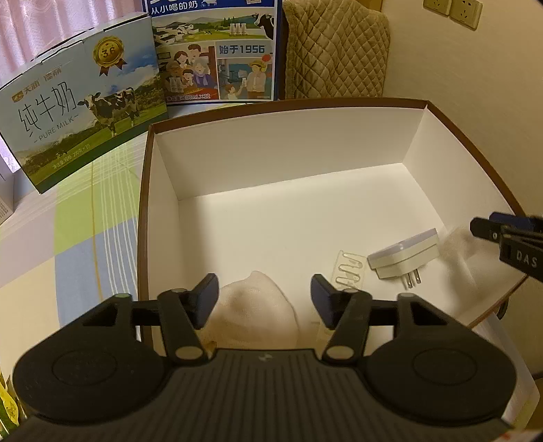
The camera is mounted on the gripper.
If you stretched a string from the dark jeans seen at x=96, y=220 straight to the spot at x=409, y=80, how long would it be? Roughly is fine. I can't find the dark jeans in this picture.
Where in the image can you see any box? x=289, y=158
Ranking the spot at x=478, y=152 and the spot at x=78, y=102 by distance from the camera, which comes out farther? Ranking the spot at x=478, y=152 and the spot at x=78, y=102 by depth, the farther comes out as the spot at x=78, y=102.
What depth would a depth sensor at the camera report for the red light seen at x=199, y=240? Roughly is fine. I can't see the red light here.
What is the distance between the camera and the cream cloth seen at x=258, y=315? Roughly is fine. The cream cloth seen at x=258, y=315 is at a depth of 0.21 metres.
